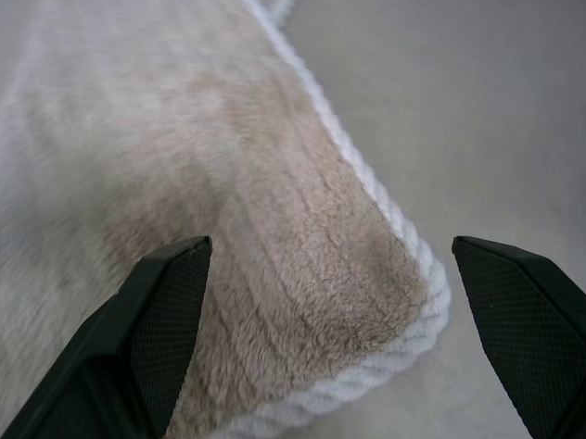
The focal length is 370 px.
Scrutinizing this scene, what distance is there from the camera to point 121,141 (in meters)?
0.15

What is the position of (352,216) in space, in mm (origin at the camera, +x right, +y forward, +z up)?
(24, 146, 1)

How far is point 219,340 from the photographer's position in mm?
115

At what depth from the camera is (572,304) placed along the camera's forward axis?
0.06m

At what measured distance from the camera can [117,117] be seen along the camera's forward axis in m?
0.16

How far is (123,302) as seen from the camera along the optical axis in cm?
6.5

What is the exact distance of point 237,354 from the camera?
0.11m

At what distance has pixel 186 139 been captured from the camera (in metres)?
0.15

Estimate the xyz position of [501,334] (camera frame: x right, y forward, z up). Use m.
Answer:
(0.047, 0.082, -0.026)

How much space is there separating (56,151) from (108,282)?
64mm

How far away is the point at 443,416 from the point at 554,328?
0.283 feet

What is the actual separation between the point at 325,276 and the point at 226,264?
3.5 centimetres

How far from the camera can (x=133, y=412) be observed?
62mm

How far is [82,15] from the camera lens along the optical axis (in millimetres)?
190

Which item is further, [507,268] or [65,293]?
[65,293]

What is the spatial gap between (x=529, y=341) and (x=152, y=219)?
117mm

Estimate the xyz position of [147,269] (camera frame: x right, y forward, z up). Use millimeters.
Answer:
(-29, 74, -10)

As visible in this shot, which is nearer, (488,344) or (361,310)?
(488,344)

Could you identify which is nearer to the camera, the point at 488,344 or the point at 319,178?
the point at 488,344

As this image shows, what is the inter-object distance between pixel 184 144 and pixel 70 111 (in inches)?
2.14

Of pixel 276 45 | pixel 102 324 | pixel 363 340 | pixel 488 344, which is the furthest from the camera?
pixel 276 45

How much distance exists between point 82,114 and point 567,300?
0.18 meters

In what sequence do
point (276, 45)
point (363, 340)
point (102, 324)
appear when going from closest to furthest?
1. point (102, 324)
2. point (363, 340)
3. point (276, 45)
